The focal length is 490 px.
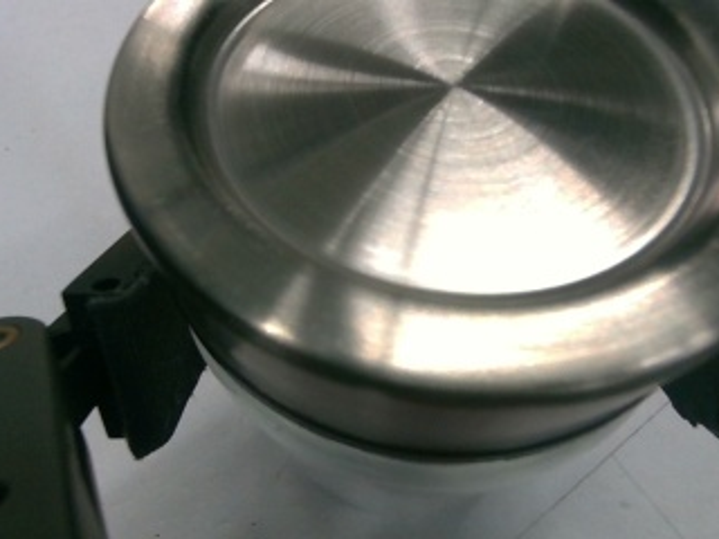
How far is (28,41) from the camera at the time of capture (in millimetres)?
209

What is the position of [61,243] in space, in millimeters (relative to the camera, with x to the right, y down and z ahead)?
(-97, -8, 164)

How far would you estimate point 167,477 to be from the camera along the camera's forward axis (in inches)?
5.20

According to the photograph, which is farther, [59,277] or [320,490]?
[59,277]

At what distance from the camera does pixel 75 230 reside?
6.56 inches

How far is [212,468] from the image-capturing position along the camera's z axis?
13.3 centimetres

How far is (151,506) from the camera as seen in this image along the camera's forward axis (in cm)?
12.9

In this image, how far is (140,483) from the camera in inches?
5.16

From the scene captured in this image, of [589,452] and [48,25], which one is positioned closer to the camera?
[589,452]

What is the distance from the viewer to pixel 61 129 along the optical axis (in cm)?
18.7

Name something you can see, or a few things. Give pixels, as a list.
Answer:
- jar (457, 223)

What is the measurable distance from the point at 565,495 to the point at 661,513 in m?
0.027

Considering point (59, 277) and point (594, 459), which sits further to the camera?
point (59, 277)

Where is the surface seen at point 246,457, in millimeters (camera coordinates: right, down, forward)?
(-31, 51, 135)

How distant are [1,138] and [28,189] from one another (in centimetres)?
2.8

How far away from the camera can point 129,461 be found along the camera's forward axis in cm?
13.4

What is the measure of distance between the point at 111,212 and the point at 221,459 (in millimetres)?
93
